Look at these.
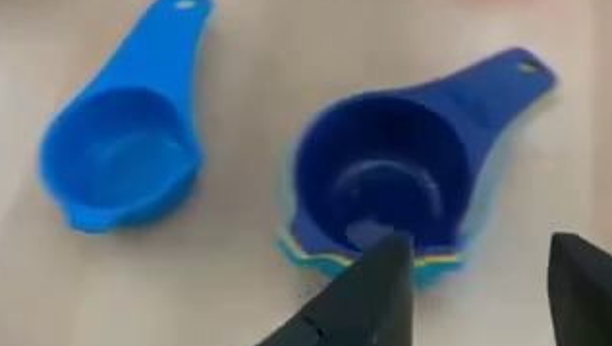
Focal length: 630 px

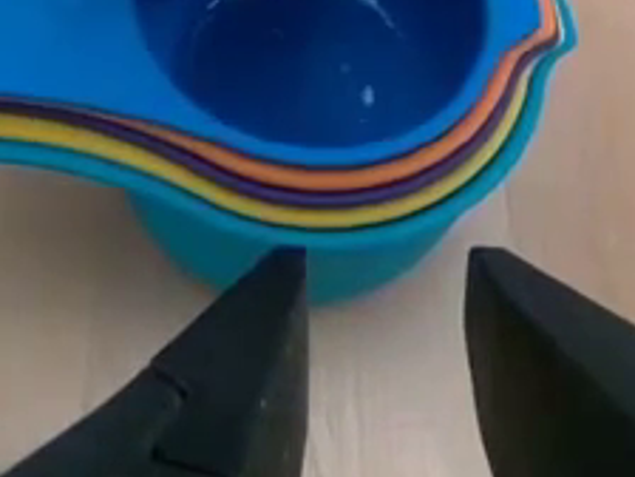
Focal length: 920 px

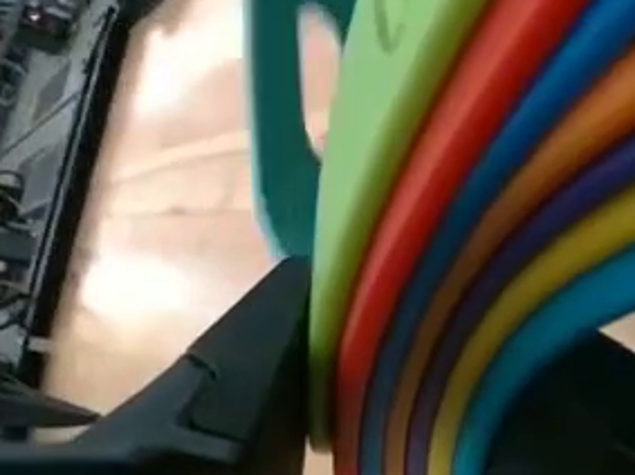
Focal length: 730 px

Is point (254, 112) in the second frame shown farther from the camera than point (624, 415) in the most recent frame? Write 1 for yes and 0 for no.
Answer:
1
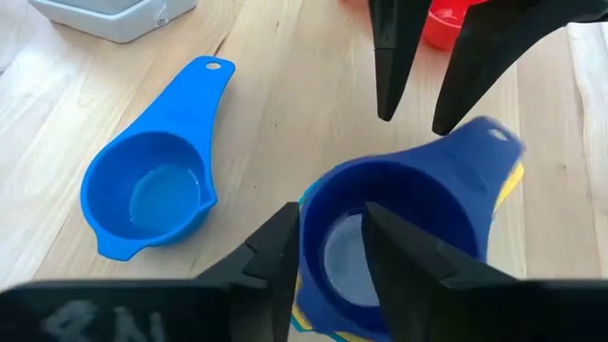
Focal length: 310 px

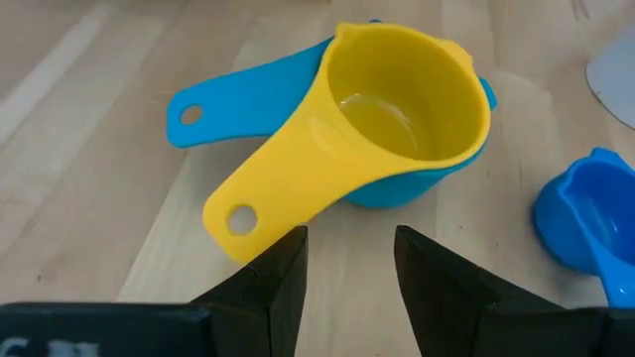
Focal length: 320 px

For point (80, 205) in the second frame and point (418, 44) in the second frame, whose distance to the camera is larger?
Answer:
Point (80, 205) in the second frame.
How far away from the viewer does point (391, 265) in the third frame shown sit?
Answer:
72 millimeters.
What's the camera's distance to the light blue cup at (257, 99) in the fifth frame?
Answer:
132 millimeters.
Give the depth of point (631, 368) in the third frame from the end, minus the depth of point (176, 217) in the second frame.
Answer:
-92 millimeters.
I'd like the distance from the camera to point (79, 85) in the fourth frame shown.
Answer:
221 millimeters.
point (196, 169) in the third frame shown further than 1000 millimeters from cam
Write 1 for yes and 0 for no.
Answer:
0
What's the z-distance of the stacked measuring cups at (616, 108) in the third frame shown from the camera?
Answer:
54 millimeters.
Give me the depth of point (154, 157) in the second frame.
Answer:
149 millimeters.
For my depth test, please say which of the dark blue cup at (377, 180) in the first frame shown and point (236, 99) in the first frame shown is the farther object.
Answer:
Point (236, 99) in the first frame shown.
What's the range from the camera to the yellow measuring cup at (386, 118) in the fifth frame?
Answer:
180 millimeters.
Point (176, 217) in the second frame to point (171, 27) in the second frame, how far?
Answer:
35 millimeters.
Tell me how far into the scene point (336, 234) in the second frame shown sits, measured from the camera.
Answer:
152 millimeters.
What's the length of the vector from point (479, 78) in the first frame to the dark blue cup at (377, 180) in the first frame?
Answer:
69 millimeters.
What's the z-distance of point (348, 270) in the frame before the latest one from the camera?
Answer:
168 millimeters.
